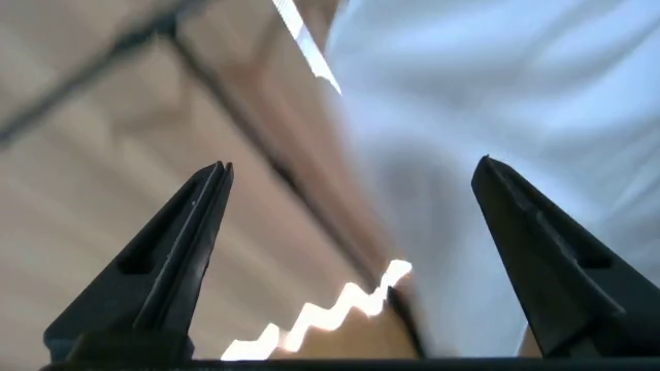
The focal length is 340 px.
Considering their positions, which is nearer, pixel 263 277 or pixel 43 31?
pixel 43 31

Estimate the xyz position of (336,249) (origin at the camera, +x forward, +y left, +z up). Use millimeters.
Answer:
(1146, -42, -219)

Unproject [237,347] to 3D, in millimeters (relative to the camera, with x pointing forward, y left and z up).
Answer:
(1359, 347, -656)

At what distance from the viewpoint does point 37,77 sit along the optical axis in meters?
0.58

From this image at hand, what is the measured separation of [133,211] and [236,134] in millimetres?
323

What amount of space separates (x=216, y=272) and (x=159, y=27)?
0.79 meters

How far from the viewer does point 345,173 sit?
37.21 inches

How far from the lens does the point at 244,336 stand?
4.340 feet

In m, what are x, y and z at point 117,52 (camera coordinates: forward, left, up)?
(0.425, 0.259, 0.167)

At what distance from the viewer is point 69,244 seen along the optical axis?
83.9cm

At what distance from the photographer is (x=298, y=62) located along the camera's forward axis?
67.9cm

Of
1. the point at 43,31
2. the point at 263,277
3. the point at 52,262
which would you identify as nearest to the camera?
the point at 43,31

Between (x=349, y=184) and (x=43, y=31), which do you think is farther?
(x=349, y=184)

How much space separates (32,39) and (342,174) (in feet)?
2.25

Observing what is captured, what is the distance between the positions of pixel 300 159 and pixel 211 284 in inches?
20.14

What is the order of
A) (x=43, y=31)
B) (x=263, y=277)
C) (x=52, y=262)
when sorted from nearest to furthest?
(x=43, y=31), (x=52, y=262), (x=263, y=277)

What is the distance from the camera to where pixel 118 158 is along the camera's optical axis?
0.74m

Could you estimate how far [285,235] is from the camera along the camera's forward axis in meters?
1.03

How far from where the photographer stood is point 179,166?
0.75 metres

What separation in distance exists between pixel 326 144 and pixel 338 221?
0.31 meters

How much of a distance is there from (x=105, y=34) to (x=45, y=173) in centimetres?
34.1

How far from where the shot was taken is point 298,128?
83.3cm

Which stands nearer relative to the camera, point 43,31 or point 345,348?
point 43,31
